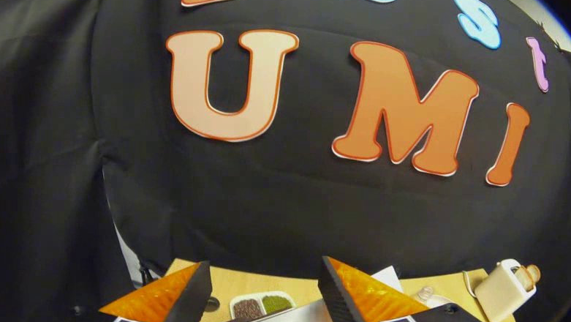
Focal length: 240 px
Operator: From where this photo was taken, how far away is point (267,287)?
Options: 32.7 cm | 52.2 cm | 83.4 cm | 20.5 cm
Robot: 52.2 cm
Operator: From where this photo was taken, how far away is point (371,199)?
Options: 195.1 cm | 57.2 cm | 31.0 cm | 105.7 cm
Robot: 57.2 cm
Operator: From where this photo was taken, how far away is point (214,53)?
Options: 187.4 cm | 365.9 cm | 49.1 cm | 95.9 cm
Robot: 49.1 cm
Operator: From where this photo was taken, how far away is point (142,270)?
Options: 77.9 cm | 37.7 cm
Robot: 77.9 cm
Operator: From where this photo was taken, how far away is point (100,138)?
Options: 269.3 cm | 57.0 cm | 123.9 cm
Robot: 57.0 cm
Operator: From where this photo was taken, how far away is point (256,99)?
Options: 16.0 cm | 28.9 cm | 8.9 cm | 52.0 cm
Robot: 52.0 cm
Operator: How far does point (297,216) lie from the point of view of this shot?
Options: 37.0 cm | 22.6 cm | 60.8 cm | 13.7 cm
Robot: 60.8 cm
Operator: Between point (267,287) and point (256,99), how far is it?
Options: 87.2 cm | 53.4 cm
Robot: 53.4 cm
